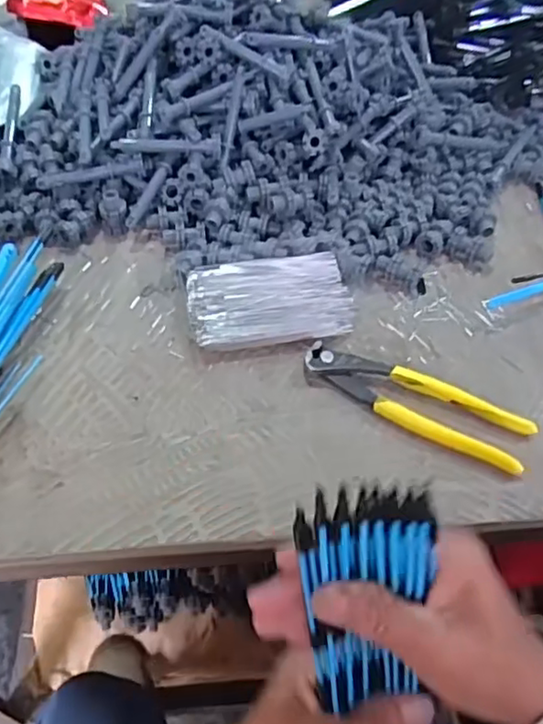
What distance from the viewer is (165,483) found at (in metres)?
0.409

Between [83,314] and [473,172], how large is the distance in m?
0.392

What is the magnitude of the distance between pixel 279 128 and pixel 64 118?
19.7 cm

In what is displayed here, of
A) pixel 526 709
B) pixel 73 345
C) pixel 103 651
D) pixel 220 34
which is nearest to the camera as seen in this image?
pixel 526 709

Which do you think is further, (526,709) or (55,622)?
(55,622)

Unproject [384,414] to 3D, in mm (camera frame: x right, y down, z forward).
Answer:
(80, 38, 448)

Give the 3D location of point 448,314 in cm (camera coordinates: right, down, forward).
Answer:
(14.4, -3.8, 52.0)

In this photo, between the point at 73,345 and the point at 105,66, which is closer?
the point at 73,345

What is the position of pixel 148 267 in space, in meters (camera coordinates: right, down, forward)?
(-0.107, -0.082, 0.544)

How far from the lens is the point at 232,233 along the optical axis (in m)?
0.548

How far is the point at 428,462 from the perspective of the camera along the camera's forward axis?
428 millimetres

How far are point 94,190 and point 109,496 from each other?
0.990 ft

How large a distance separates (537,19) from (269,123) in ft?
1.077

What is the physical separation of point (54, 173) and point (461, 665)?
1.665ft

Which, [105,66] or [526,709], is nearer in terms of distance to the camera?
[526,709]

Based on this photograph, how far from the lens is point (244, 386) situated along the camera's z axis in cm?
46.4

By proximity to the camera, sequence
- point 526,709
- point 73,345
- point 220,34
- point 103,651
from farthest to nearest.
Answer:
point 103,651, point 220,34, point 73,345, point 526,709

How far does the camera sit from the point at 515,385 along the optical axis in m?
0.477

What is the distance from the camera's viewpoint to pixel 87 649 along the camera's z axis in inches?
34.73

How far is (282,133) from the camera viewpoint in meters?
0.585

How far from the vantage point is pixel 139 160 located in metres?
0.561

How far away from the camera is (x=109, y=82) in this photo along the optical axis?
0.599m

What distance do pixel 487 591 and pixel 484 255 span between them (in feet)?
1.171
